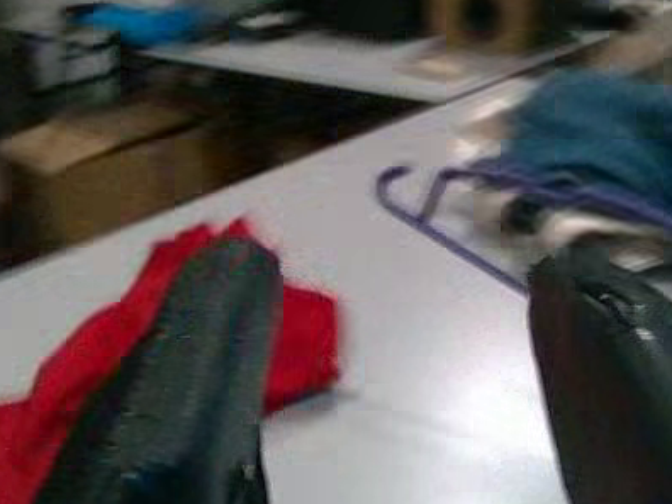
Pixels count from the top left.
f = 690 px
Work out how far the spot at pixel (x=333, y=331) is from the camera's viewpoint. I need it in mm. 486 mm
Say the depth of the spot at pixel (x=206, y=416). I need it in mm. 64 mm
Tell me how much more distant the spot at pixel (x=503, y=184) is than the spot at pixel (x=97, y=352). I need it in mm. 220 mm
